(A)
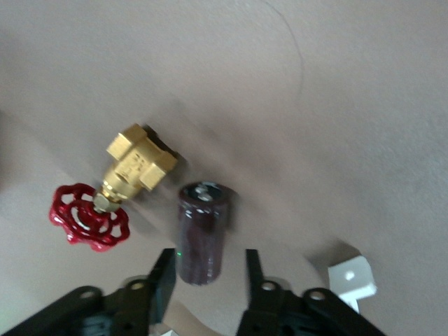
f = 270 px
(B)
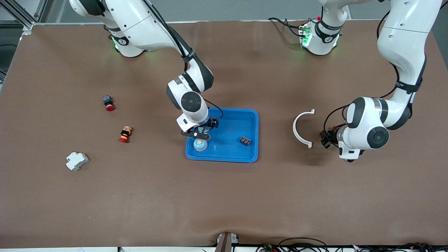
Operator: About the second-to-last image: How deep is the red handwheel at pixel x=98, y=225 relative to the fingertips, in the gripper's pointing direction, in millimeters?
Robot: 6
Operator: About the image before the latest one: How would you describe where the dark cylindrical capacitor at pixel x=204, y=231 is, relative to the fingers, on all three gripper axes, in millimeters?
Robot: 2 left, then 28 up, then 6 back
